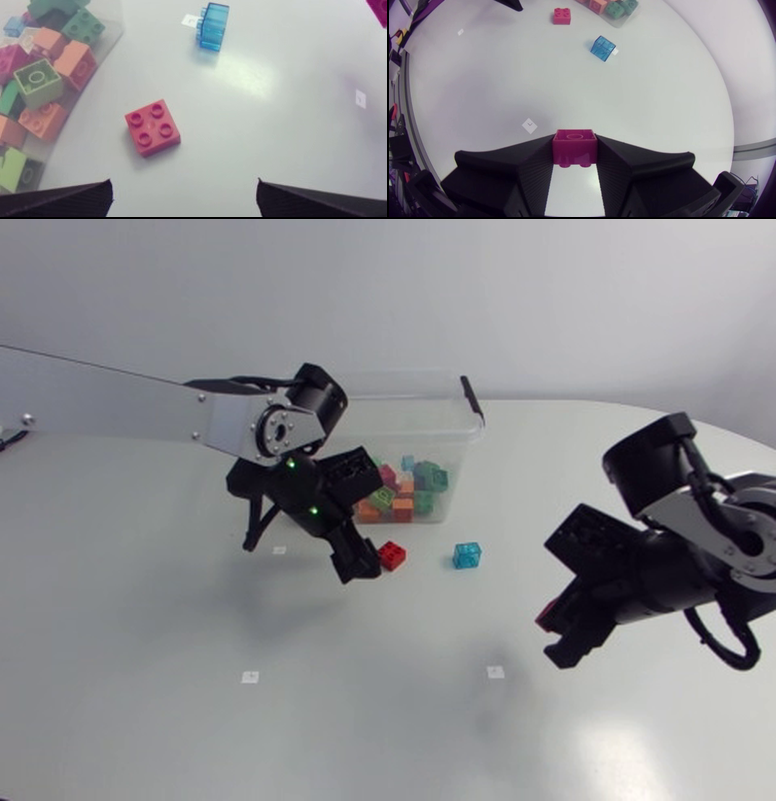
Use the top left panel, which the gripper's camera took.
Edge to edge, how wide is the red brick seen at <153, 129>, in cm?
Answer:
Approx. 3.2 centimeters
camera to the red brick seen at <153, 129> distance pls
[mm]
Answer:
Approx. 163 millimeters
